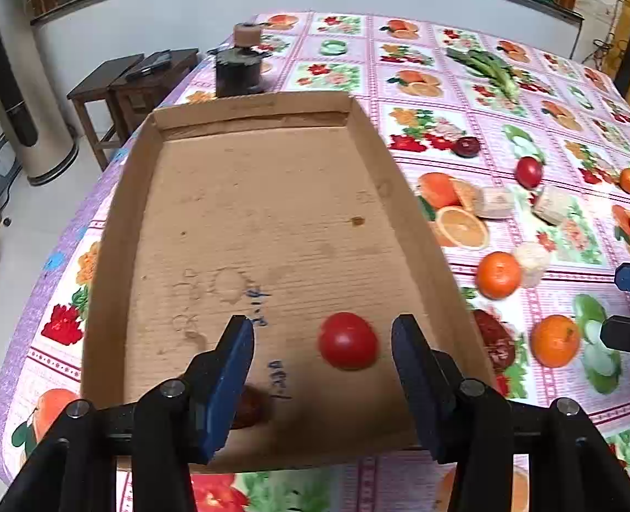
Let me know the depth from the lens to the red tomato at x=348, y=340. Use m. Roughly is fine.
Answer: 0.17 m
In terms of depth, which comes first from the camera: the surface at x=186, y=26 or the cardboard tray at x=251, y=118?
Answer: The cardboard tray at x=251, y=118
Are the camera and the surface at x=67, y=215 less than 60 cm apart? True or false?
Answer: False
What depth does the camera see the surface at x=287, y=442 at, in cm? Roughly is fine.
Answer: 16 cm
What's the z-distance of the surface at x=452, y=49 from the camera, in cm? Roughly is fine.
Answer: 48 cm
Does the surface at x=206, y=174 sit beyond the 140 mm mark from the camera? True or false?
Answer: True
